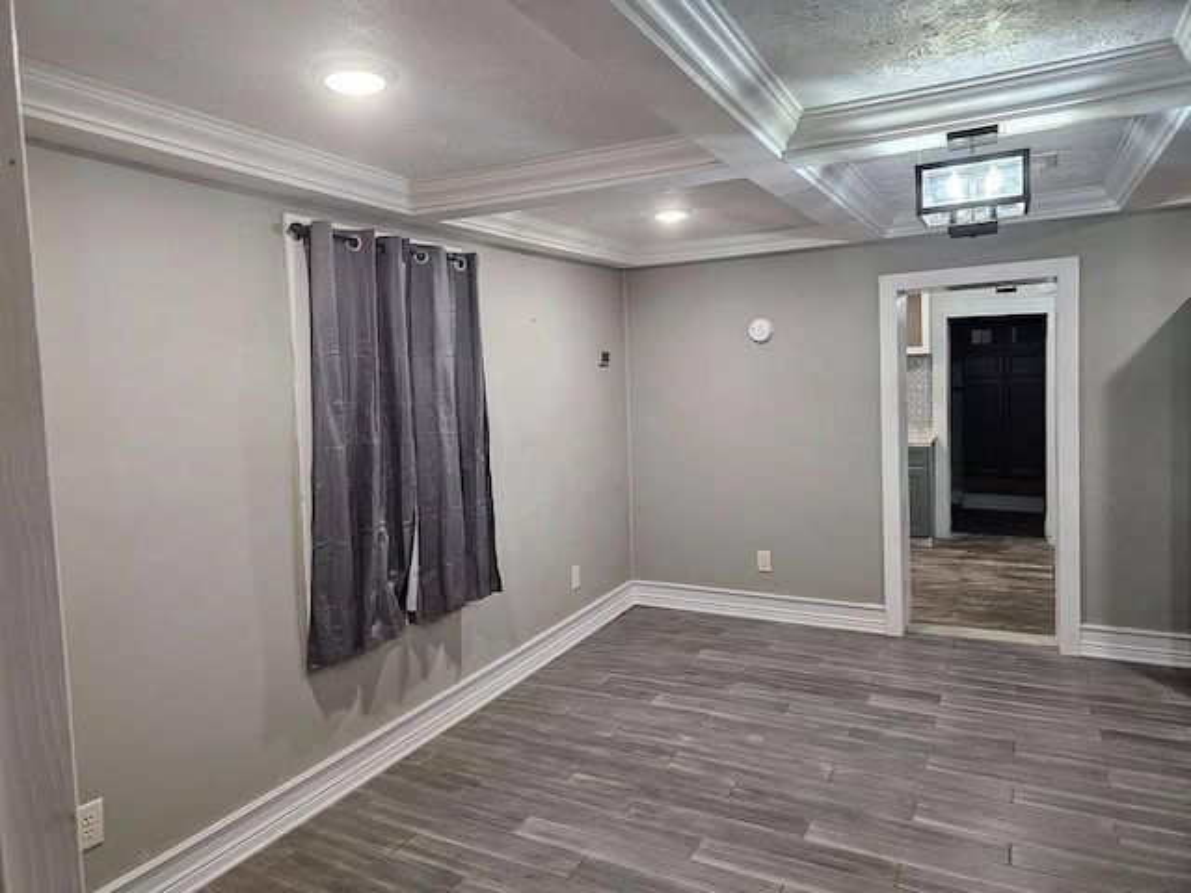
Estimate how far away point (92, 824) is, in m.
2.342
